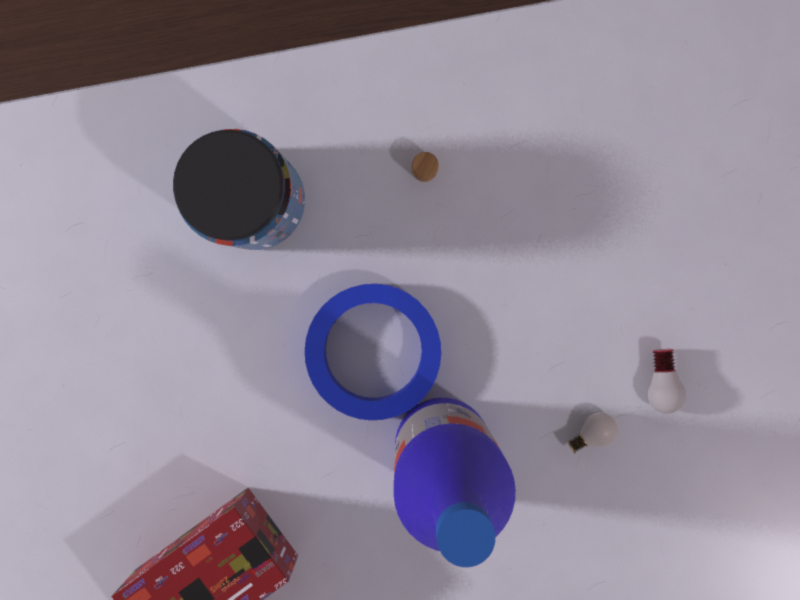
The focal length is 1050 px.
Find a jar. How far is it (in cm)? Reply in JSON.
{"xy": [238, 190], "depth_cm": 69.9}
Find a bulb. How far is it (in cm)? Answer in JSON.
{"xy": [595, 432], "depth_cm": 81.2}
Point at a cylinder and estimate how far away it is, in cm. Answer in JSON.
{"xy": [425, 166], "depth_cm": 80.4}
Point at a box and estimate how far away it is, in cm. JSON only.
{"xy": [218, 559], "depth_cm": 76.5}
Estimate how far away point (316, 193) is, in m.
0.833
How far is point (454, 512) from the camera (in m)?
0.536
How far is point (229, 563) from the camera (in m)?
0.765
